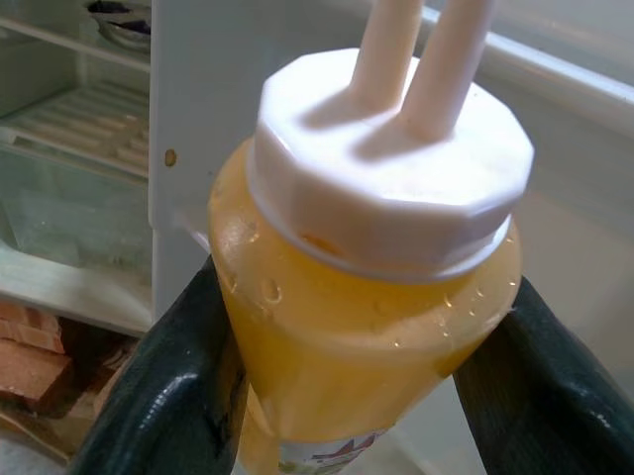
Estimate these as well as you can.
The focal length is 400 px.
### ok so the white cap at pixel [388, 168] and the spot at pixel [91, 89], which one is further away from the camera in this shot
The spot at pixel [91, 89]

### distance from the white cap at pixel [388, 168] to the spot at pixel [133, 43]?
22 inches

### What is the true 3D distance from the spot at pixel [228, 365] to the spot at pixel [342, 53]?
2 inches

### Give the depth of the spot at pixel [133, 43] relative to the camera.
20 inches

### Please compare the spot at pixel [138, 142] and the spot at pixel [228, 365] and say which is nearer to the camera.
The spot at pixel [228, 365]

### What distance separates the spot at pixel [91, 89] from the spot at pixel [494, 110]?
33 inches

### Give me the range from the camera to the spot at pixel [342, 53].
3 inches

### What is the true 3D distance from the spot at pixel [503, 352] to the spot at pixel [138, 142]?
26 inches

